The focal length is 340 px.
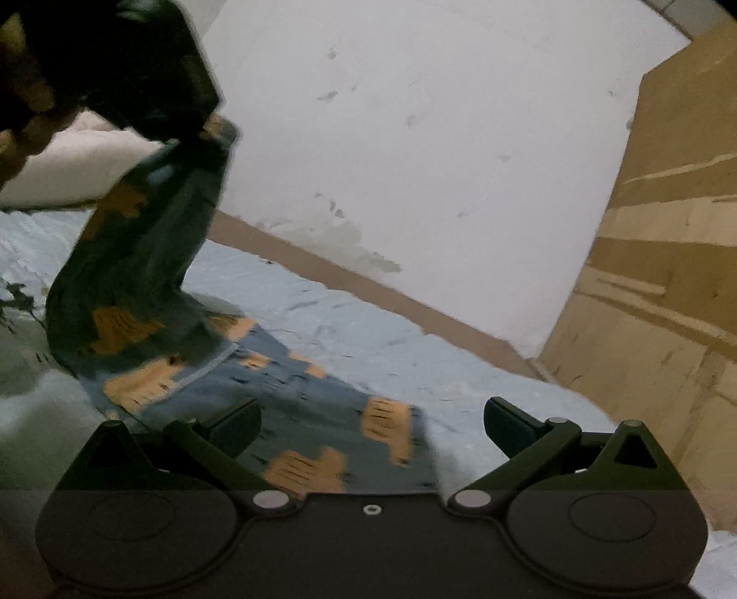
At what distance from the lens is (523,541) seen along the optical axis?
4.1 centimetres

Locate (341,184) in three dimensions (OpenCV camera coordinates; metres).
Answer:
(-0.141, -0.580, 1.431)

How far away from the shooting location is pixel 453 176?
1364mm

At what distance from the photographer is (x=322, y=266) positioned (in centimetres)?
124.6

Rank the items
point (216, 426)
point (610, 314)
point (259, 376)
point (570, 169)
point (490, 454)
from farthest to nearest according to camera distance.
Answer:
1. point (570, 169)
2. point (610, 314)
3. point (490, 454)
4. point (259, 376)
5. point (216, 426)

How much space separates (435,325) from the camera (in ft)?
3.694

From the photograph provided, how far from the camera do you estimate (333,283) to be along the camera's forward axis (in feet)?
3.489

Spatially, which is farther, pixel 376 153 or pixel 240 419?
pixel 376 153

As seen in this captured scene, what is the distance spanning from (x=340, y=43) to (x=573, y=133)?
1203 millimetres

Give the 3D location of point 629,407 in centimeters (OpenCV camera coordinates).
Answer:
(70.5, 24.8, 72.9)

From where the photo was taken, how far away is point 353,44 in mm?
1281

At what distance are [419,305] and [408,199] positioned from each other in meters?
0.459

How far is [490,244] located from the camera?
1.400 meters

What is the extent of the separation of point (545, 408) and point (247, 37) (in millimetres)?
2117

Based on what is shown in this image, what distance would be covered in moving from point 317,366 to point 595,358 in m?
1.064

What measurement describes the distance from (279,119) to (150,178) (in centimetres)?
150.2

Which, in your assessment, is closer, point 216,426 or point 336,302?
point 216,426

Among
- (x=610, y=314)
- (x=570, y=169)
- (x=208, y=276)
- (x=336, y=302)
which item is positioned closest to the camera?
(x=208, y=276)

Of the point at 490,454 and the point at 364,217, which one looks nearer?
the point at 490,454

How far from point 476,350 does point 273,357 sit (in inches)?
32.53

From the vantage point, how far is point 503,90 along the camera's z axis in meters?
1.249

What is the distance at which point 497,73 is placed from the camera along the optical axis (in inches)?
48.57

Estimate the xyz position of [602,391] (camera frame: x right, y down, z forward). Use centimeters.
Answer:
(71.7, 23.5, 88.8)
